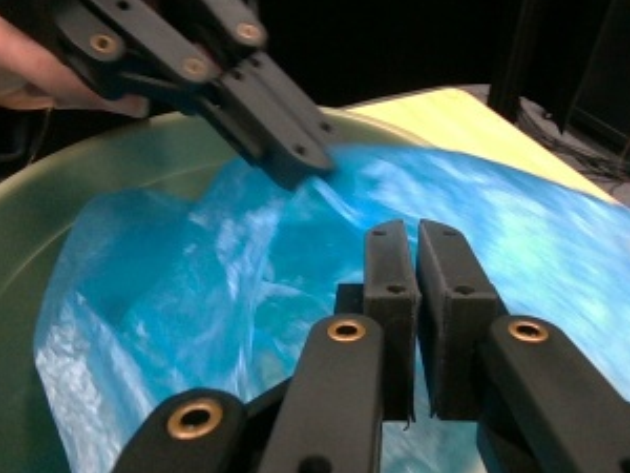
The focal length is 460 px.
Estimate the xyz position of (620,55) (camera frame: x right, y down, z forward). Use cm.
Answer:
(95.2, -56.4, 132.0)

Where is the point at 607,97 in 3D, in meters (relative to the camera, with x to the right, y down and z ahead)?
(0.968, -0.459, 1.405)

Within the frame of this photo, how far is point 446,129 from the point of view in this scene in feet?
1.97

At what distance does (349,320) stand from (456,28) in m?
1.52

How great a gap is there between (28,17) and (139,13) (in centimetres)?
3.3

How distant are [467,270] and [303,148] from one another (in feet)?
0.22

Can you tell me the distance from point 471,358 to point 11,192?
202 millimetres

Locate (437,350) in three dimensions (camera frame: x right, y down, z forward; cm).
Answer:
(2.1, 1.9, 7.6)

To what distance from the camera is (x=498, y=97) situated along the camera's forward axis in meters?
1.50

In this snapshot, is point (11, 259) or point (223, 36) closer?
point (223, 36)

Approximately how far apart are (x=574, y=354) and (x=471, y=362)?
0.02m

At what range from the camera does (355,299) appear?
0.288 feet

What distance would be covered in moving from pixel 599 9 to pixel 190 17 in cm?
162.9

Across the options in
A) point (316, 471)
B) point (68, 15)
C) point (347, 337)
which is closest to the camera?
point (316, 471)

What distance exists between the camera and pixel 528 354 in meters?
0.06

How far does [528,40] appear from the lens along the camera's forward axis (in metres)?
1.39

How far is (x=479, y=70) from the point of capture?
5.004 feet

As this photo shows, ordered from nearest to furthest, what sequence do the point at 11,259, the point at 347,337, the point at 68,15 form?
the point at 347,337
the point at 68,15
the point at 11,259

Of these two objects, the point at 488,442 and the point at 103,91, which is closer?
the point at 488,442

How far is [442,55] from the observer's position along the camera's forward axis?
1423 millimetres

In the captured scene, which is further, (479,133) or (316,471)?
(479,133)

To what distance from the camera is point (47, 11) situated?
124 millimetres

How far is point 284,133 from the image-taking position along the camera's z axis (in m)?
0.13
